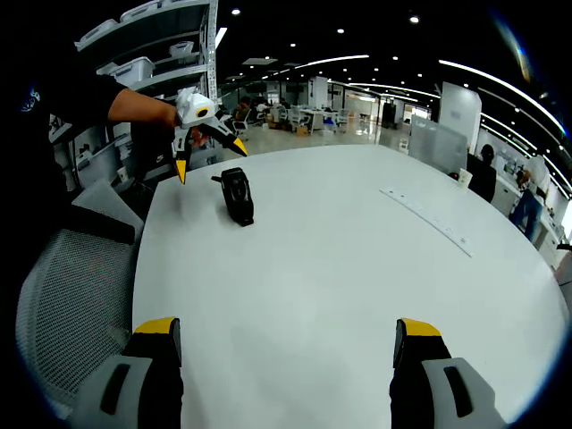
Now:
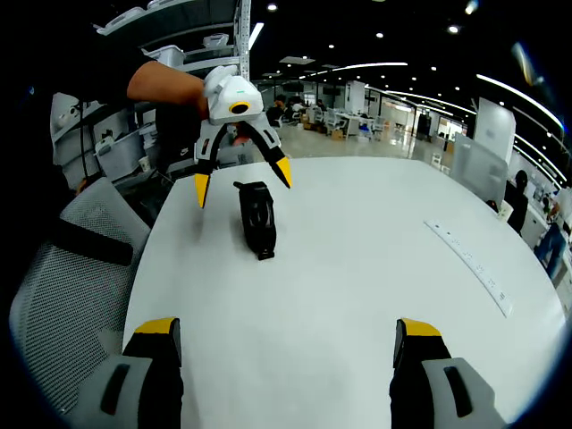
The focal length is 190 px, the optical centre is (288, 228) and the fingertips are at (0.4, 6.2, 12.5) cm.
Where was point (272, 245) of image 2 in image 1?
[251, 214]
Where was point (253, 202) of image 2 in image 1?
[233, 179]
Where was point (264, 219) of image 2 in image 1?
[243, 194]
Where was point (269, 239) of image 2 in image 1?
[248, 209]
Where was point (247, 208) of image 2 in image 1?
[228, 185]
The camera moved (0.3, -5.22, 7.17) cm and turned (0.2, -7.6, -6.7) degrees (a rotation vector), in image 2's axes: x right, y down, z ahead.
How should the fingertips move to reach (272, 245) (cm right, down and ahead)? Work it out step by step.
Same point in image 1: (251, 214)
Lens distortion: small
With the camera's turn undone = (251, 214) rotated by (-0.2, 7.6, 6.7) degrees = (278, 212)
Parallax in y = 212 - 245 = -33 px
Pixels from centre = 212 - 228 = -16 px
Depth = (focal length × move down - pixels from centre × move ahead) / parallax = (190 × (-5.22) - (-16) × 7.17) / (-33) = (-991.8 - (-114.72)) / (-33) = -877.08 / (-33) = 26.6 cm
Right of the camera = (x - centre x) × depth / focal length = (272 - 288) × 26.6 / 190 = -2.2 cm
Down from the camera = (y - centre y) × depth / focal length = (245 - 228) × 26.6 / 190 = 2.4 cm
Offset = (right, down, depth) - fingertips = (-2.2, 2.4, 26.6) - (0.4, 6.2, 12.5) = (-2.6, -3.8, 14.1) cm
Between the fingers? no
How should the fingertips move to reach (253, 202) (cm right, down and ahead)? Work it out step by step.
Same point in image 1: (233, 179)
Lens distortion: too large to triangulate
Depth by eye ≈ 25.3 cm
Right of the camera = (x - centre x) × depth / focal length = (253 - 288) × 25.3 / 190 = -4.7 cm
Down from the camera = (y - centre y) × depth / focal length = (202 - 228) × 25.3 / 190 = -3.5 cm
Offset = (right, down, depth) - fingertips = (-4.7, -3.5, 25.3) - (0.4, 6.2, 12.5) = (-5.1, -9.7, 12.8) cm
Between the fingers? no
